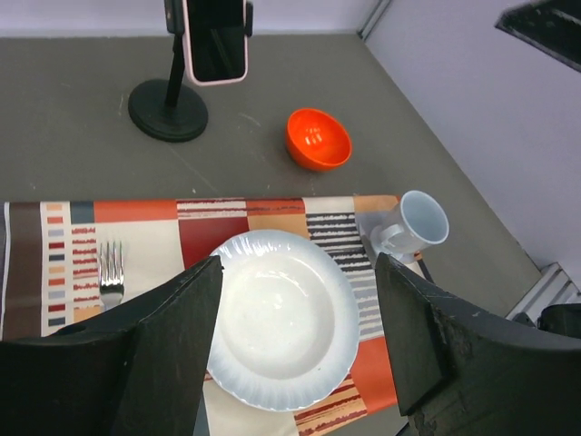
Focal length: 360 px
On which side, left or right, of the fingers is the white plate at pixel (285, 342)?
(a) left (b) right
(a)
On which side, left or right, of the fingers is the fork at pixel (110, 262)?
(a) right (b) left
(b)
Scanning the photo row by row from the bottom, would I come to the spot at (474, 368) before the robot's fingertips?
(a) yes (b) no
(a)
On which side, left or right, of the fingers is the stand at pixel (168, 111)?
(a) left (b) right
(a)
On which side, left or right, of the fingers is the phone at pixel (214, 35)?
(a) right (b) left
(b)
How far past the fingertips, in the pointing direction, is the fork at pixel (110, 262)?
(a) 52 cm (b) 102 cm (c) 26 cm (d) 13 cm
(d)
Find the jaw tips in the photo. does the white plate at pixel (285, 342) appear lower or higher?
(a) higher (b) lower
(b)
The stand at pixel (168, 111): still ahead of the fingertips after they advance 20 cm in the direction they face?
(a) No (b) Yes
(b)
